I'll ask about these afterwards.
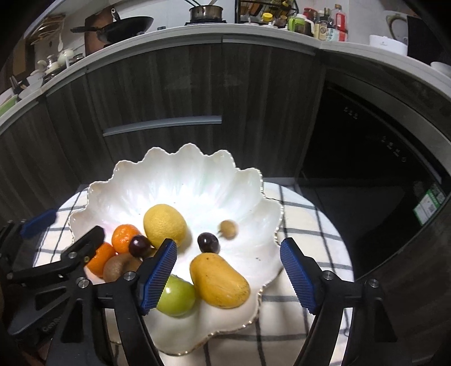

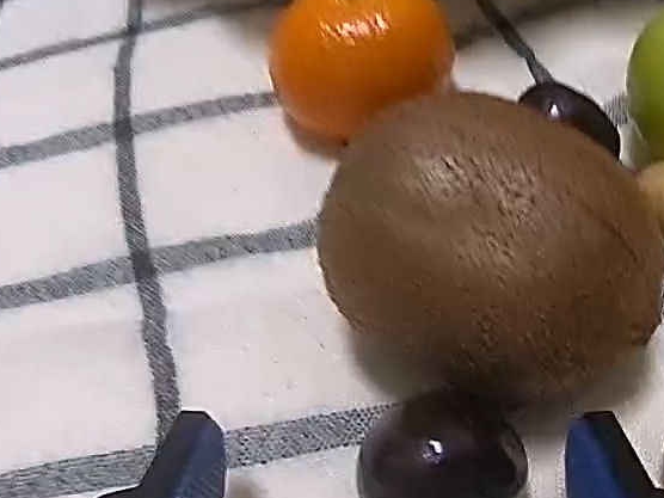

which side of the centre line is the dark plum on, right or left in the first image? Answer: left
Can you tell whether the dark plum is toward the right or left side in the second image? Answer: right
